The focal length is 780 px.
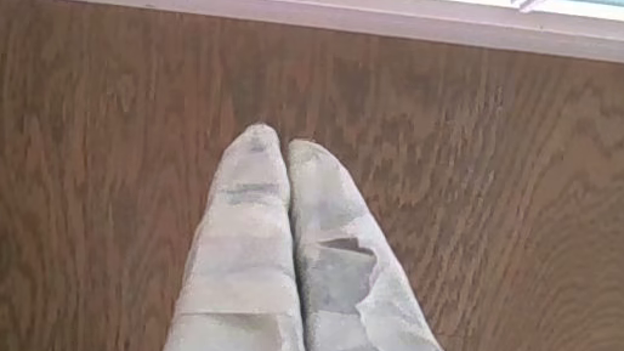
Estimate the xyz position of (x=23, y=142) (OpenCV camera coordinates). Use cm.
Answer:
(-20.9, -2.4, 54.5)

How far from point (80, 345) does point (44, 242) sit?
0.260 ft

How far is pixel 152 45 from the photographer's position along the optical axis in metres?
0.57

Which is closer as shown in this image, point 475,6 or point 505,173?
point 475,6

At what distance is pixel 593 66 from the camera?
62.6 centimetres

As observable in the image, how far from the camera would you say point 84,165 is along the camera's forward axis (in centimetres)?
55.2

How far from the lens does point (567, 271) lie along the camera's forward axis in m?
0.61

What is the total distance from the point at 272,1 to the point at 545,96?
8.80 inches

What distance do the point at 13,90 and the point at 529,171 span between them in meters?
0.39

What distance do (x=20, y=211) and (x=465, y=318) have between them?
0.34m

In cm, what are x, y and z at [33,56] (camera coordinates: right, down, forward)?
(-20.3, -8.7, 55.0)

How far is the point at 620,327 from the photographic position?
0.62 m

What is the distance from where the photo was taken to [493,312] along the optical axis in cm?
60.3

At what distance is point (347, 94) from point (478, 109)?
0.330 ft

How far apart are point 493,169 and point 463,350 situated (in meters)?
0.14

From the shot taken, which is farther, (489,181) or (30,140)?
(489,181)

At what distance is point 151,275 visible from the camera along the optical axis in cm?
55.6

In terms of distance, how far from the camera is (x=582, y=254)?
0.62 metres

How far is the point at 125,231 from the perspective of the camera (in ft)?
1.82

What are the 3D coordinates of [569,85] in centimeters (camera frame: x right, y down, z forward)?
(19.2, -6.8, 62.3)

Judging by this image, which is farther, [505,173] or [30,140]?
[505,173]
